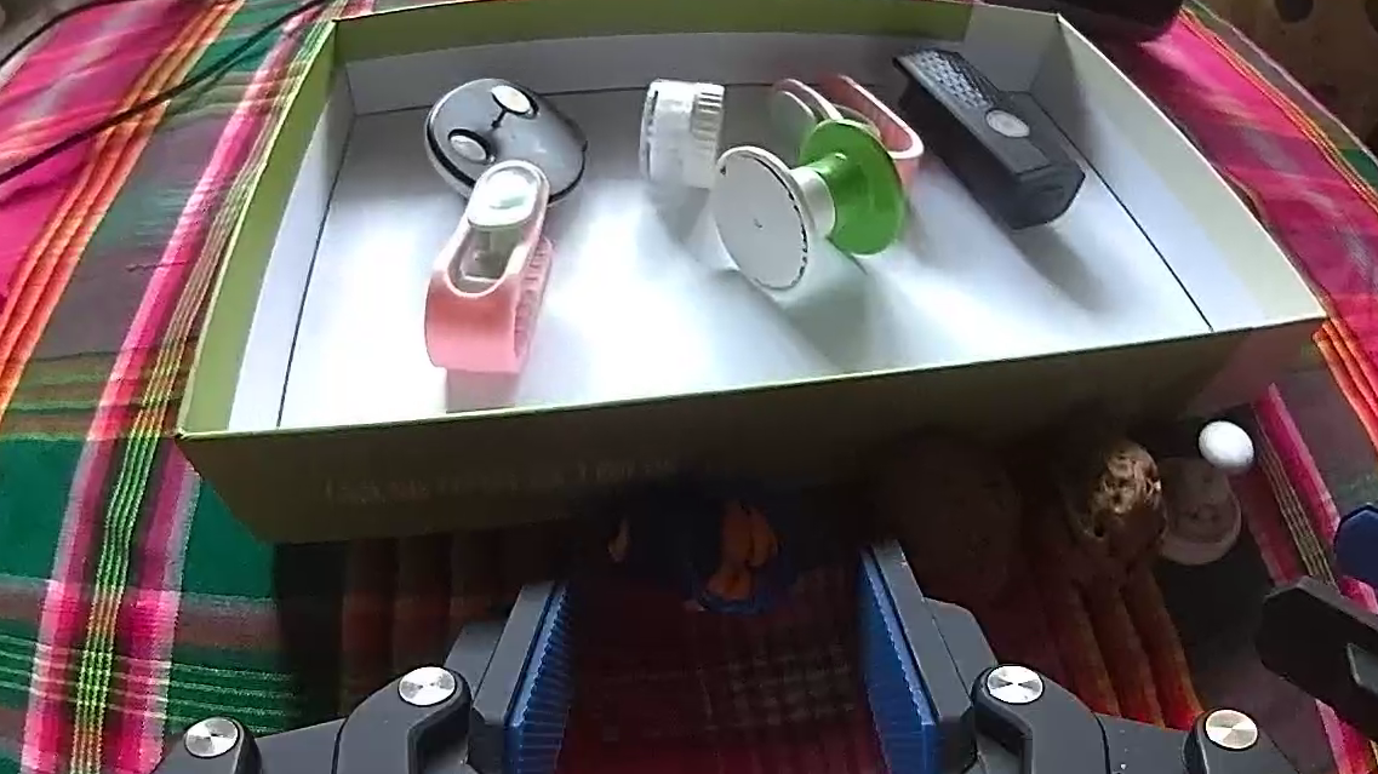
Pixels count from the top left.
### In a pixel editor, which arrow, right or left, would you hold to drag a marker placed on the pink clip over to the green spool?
right

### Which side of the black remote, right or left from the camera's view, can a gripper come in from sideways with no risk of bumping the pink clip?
right

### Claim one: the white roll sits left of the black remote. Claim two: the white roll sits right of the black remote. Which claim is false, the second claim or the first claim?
the second claim

